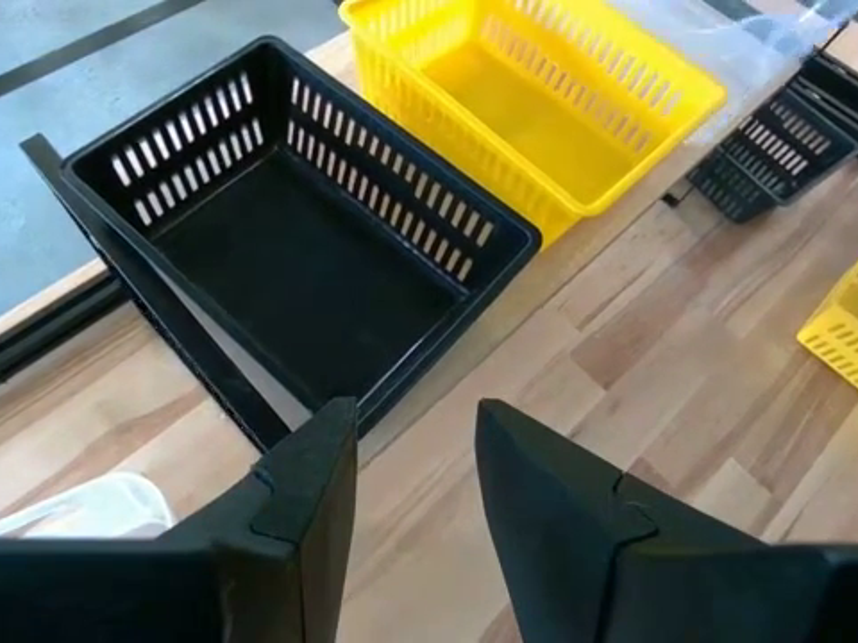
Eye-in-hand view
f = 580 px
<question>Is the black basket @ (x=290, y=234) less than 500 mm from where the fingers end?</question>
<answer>Yes.</answer>
